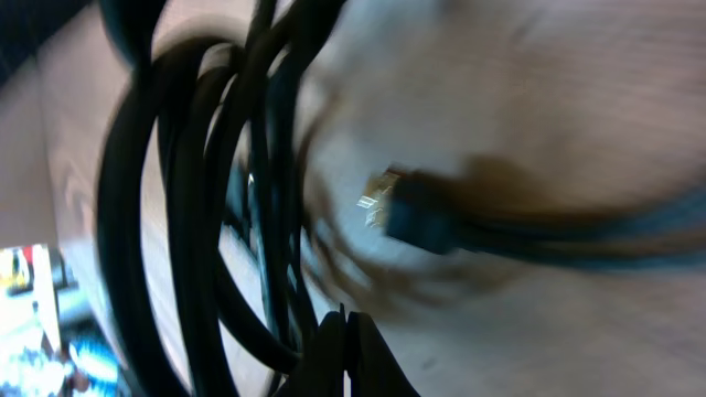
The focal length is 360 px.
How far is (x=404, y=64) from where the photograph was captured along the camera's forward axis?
0.411 feet

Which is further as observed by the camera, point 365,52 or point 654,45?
point 365,52

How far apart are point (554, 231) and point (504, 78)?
0.05 meters

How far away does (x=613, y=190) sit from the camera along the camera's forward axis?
0.297 ft

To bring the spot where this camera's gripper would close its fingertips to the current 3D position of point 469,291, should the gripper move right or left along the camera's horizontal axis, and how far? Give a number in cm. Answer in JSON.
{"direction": "right", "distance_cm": 4.1}

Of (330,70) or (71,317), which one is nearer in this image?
(330,70)

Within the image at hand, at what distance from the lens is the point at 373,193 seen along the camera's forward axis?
14.0 centimetres

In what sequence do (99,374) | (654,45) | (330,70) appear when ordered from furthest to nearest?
(99,374), (330,70), (654,45)

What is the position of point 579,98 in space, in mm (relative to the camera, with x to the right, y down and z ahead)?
(60, -26, 92)

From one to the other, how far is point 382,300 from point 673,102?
0.11 m

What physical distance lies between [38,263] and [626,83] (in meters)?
2.30

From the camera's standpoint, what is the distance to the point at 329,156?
15.6cm

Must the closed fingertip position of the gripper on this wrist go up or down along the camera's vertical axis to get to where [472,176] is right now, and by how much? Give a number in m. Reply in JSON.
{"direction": "up", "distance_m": 0.041}

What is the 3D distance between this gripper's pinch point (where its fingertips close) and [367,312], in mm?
62

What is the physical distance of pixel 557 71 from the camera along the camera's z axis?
95mm

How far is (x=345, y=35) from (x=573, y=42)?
0.08 m

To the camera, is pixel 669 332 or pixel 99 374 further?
pixel 99 374

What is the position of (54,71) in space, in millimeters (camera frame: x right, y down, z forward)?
(-403, -173, 483)

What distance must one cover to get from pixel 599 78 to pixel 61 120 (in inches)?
25.01

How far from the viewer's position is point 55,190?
61.9 centimetres

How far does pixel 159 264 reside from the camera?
12.66 inches

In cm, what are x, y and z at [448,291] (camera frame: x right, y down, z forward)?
(3.5, 3.3, 12.7)

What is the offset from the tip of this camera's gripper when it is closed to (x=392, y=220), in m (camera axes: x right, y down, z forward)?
(0.015, -0.027, 0.027)

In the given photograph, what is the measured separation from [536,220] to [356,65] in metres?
0.09

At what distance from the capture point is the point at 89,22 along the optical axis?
13.92 inches

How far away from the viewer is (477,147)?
112 millimetres

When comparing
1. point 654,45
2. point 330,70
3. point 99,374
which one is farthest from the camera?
point 99,374
